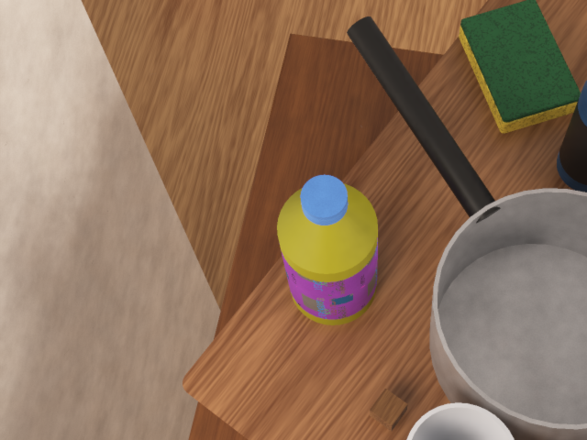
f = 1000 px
- distance from camera to the bottle @ 329,250: 0.66 m
- est. distance the sponge @ 518,66 to the bottle @ 329,250: 0.27 m
- the cube @ 388,410 distance to camera: 0.72 m
- depth reading for the sponge @ 518,66: 0.82 m
